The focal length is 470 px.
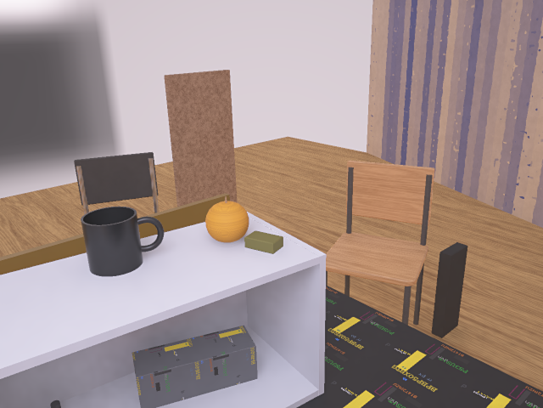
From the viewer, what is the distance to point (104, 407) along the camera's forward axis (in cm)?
79.6

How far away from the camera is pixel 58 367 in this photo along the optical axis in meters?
0.79

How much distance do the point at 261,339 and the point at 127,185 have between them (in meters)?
1.92

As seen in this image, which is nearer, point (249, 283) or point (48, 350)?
point (48, 350)

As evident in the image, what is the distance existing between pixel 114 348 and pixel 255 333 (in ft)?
0.93

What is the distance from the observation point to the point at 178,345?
0.83 metres

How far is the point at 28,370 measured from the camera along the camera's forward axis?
76.4 centimetres

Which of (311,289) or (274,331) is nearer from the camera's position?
(311,289)

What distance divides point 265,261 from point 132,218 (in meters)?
0.21

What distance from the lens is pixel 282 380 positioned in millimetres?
846

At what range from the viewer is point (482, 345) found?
7.570 feet

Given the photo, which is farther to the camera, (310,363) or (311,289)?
(310,363)

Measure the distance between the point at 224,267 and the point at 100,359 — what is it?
31.7cm

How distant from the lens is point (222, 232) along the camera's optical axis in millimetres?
757

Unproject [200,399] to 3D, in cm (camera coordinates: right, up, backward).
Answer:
(-12.2, -33.5, -80.9)

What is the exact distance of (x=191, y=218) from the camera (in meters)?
1.36

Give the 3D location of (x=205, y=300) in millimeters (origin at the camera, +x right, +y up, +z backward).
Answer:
(-88, -129, -632)
